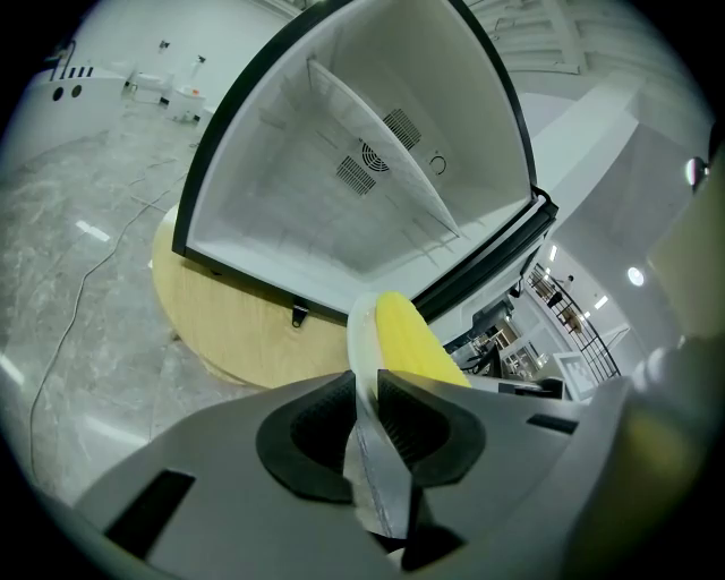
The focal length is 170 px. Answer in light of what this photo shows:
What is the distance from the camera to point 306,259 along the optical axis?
0.33 meters

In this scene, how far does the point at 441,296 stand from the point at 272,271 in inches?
12.08

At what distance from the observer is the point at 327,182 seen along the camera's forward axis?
0.33 metres

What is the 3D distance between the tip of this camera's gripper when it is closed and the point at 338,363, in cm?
20.9

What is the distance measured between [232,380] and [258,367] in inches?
1.44

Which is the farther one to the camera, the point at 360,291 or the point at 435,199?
the point at 360,291

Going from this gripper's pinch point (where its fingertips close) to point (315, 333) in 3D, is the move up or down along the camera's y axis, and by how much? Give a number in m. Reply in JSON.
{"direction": "down", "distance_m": 0.028}

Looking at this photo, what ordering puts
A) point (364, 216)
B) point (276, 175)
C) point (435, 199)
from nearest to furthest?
point (435, 199)
point (276, 175)
point (364, 216)

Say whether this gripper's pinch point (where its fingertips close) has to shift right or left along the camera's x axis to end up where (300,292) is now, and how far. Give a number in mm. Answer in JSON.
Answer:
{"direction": "left", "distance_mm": 113}

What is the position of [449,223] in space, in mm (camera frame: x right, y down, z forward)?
(163, -128, 300)

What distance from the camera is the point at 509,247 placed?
251mm

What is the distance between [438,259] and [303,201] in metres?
0.32

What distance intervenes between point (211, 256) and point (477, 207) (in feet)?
1.52

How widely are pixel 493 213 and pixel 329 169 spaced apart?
1.121ft

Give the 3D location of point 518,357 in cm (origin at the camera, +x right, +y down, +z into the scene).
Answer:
(421.1, 187.0, 358.6)

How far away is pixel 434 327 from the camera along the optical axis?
0.35 meters

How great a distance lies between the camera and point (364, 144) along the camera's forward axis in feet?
0.93

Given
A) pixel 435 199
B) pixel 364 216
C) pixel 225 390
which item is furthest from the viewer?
pixel 364 216

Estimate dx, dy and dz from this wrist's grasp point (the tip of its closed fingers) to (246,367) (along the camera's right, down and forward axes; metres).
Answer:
(-0.157, 0.045, 0.069)

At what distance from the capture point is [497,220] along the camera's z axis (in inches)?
10.19

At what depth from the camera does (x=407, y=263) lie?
1.242 feet

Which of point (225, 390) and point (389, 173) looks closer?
point (225, 390)

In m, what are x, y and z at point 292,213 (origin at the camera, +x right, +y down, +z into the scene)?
(-0.164, -0.174, 0.354)

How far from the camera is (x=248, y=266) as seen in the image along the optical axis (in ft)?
0.71

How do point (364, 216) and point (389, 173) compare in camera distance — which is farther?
point (364, 216)

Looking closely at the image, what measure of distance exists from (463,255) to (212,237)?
41.0 cm

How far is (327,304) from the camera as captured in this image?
0.986 ft
